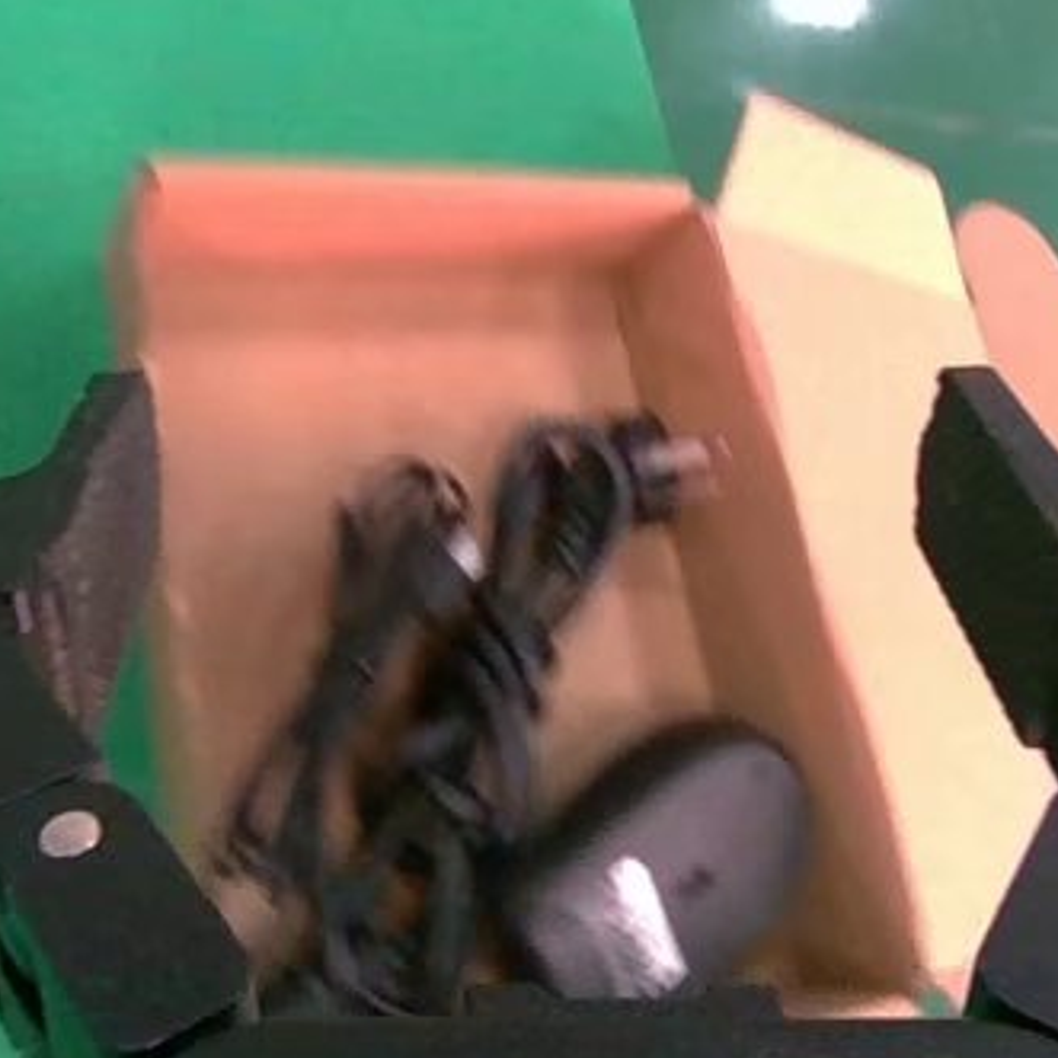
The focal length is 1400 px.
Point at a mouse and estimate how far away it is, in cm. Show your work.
Location: (663, 845)
Endpoints: (588, 787), (743, 961)
Apparent size = √((743 − 588)² + (961 − 787)²) = 233 px
True size ≈ 6.0 cm
Depth = focal length × true size / apparent size = 1400 × 6.0 / 233 = 36.1 cm
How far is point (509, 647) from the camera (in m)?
0.37
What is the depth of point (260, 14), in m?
0.46
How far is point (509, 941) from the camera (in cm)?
34.1
